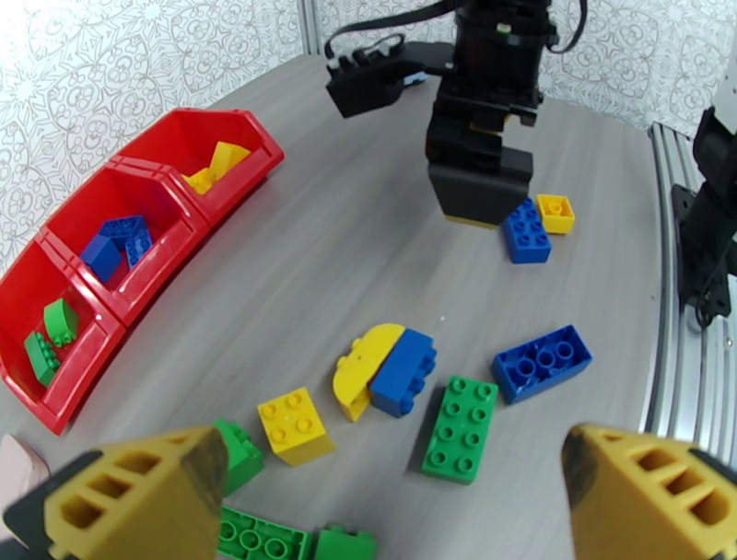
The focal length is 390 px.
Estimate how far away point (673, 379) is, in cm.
23.0
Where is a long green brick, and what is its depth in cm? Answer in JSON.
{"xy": [461, 429], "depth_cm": 20.8}
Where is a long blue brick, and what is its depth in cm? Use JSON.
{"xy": [542, 361], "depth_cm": 24.1}
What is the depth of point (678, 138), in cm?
47.3
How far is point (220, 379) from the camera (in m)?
0.26
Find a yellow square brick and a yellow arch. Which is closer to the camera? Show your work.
Yellow square brick: pixel (295, 424), depth ≈ 19.7 cm
Yellow arch: pixel (363, 368), depth ≈ 22.5 cm
Comparison: 19.7 < 22.5
Answer: yellow square brick
